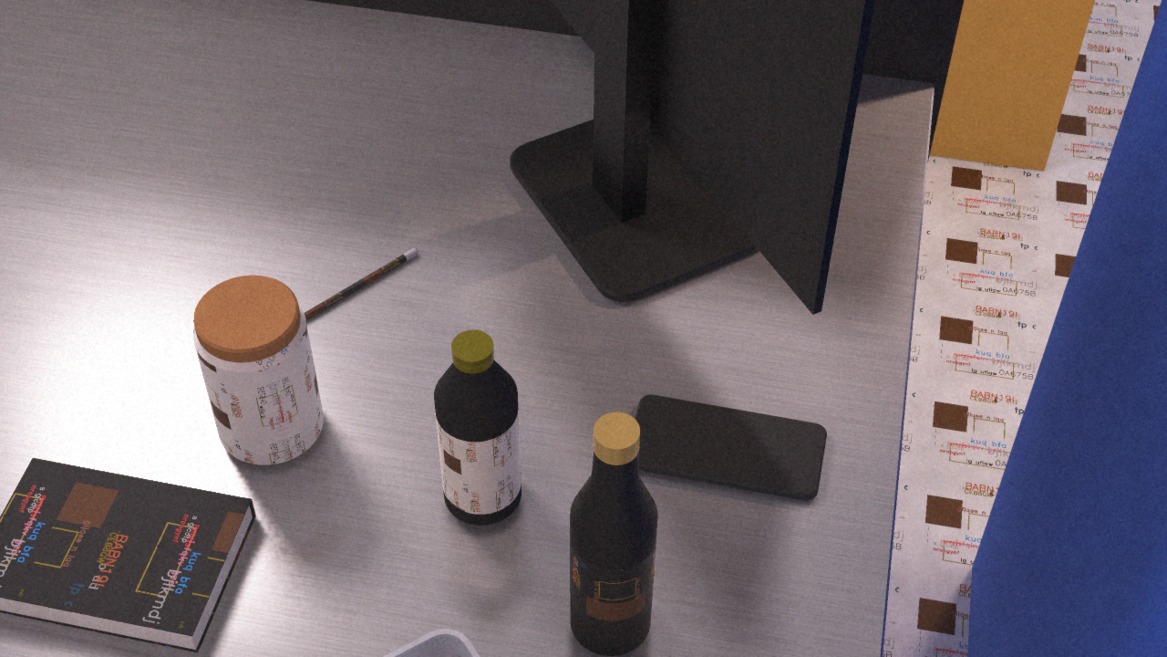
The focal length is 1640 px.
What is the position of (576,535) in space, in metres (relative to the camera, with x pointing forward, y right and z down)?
(1.106, -0.005, 0.140)

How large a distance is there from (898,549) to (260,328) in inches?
50.63

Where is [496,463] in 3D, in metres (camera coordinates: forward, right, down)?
(1.220, -0.065, 0.100)

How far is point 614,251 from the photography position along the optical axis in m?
1.457

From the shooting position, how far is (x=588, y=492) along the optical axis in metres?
1.088

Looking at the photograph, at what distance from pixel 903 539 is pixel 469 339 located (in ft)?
4.157

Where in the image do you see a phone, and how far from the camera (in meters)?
[730, 447], 1.316 meters

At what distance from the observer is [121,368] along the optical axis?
1.378 metres

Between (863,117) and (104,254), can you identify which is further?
(863,117)

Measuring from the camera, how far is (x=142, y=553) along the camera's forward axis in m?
1.227

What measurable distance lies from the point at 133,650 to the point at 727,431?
0.489m

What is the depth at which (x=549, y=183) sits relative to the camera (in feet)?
4.965

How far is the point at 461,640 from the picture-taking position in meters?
1.174

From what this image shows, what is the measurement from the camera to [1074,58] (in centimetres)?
258.7

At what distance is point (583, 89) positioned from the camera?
161.6cm

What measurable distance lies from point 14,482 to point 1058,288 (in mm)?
1780

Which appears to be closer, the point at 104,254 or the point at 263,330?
the point at 263,330

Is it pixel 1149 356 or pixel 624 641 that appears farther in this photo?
pixel 1149 356

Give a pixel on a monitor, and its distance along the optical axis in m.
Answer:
(726, 119), 1.274 m
